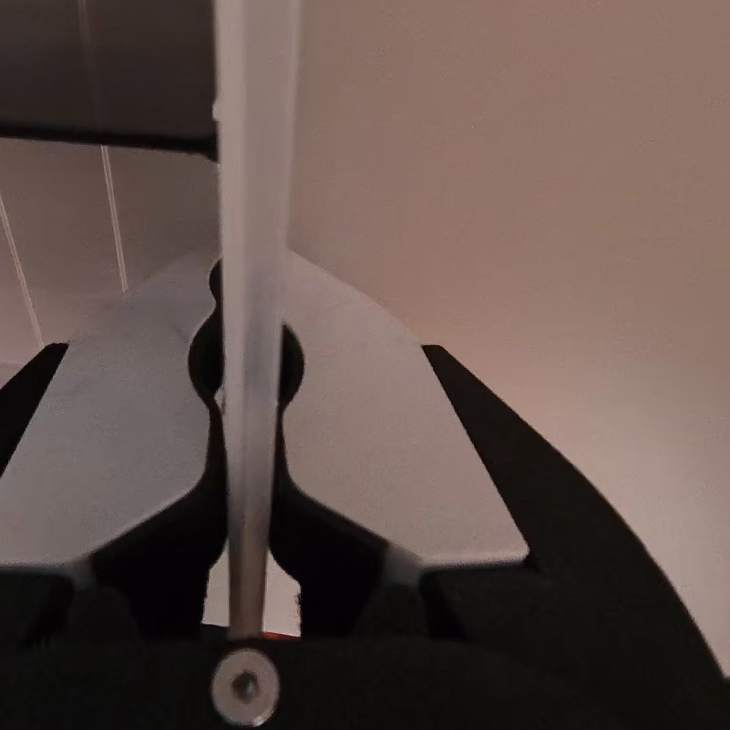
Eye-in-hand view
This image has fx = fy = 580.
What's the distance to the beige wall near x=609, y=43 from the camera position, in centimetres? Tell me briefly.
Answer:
The depth of the beige wall near x=609, y=43 is 12.9 cm.
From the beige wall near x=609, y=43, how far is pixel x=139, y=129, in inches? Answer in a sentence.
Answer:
Measured point to point, the beige wall near x=609, y=43 and pixel x=139, y=129 are 4.3 in apart.
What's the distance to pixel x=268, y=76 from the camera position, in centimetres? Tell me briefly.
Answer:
Pixel x=268, y=76 has a depth from the camera of 4.7 cm.
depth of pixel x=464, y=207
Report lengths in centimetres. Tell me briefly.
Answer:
Looking through the camera, pixel x=464, y=207 is about 15.8 cm away.
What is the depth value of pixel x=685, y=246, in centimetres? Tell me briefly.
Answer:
Pixel x=685, y=246 sits 16.9 cm from the camera.
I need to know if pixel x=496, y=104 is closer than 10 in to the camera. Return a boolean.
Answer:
True
